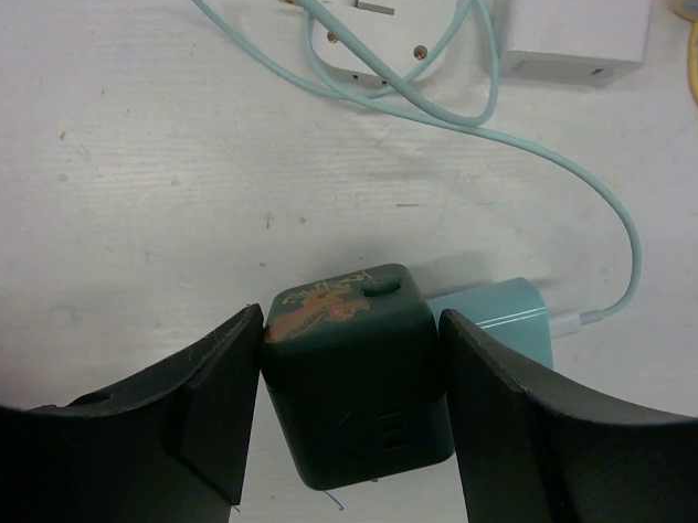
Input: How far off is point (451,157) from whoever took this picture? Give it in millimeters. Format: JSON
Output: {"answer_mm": 194}
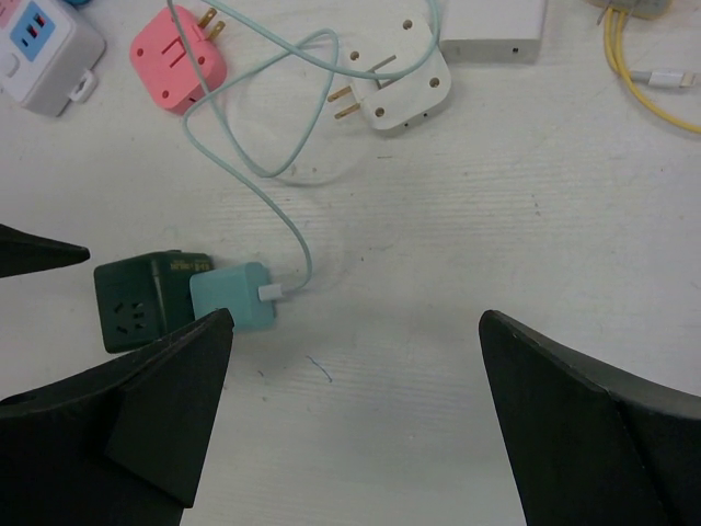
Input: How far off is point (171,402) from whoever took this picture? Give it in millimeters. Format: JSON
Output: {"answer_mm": 103}
